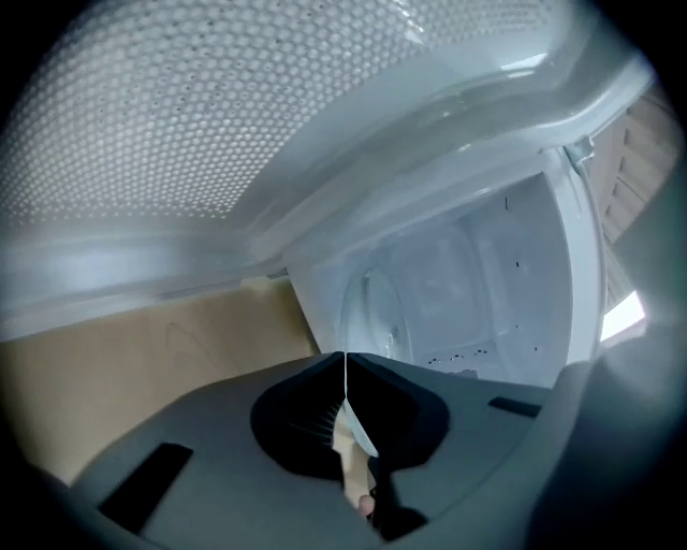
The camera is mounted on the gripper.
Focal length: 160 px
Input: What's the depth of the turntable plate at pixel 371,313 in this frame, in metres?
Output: 0.217m.
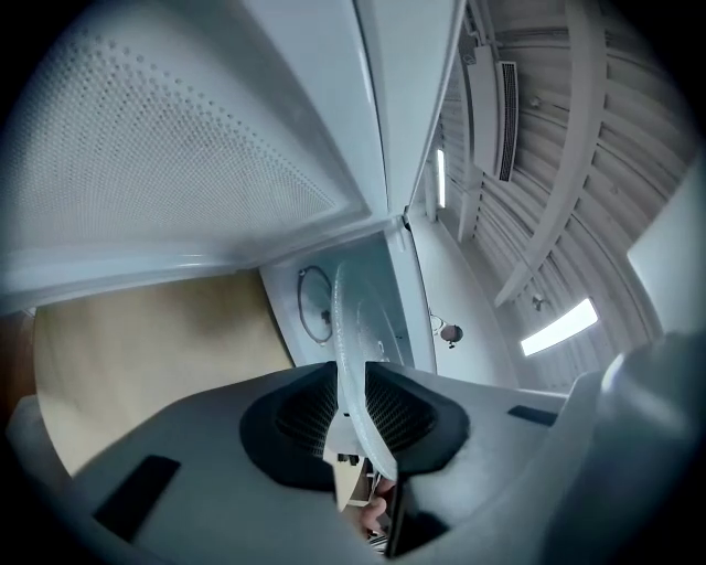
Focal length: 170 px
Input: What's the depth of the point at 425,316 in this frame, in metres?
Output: 0.211m.
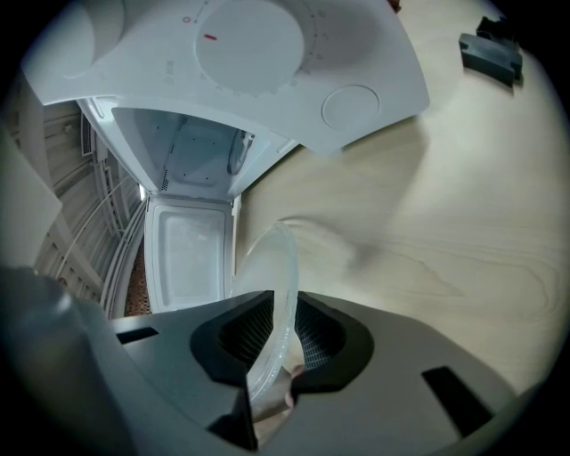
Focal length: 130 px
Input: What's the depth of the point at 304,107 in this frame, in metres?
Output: 0.064m.
